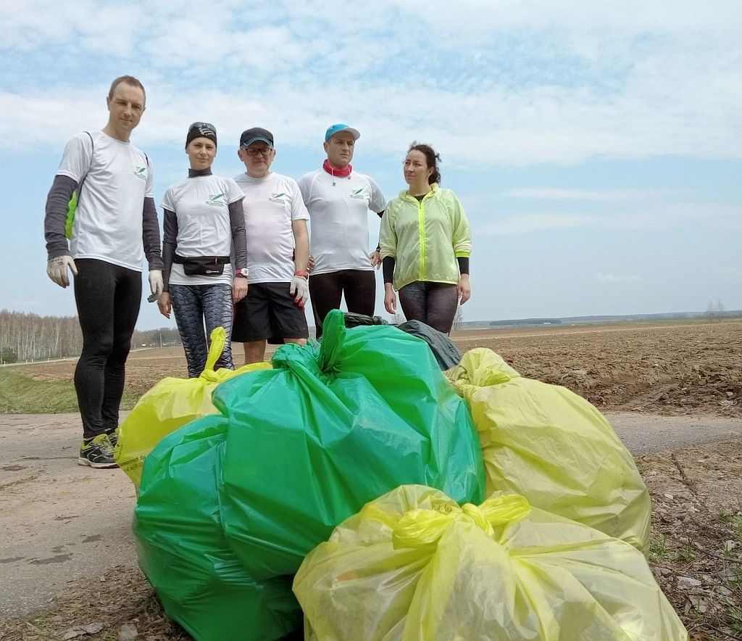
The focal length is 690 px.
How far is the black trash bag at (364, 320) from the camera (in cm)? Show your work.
Edge pixels: (344, 323), (387, 320)
Physical span ≈ 14.6 cm
Span in the image = √((387 - 344)² + (323 - 320)²) = 43 px
Distance from the camera = focal length · physical span / span in the image = 690 · 14.6 / 43 = 234.3 cm
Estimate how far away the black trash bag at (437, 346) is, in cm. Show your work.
Edge pixels: (409, 320), (456, 366)
Physical span ≈ 23.7 cm
Span in the image = √((456 - 409)² + (366 - 320)²) = 66 px
Distance from the camera = focal length · physical span / span in the image = 690 · 23.7 / 66 = 247.8 cm
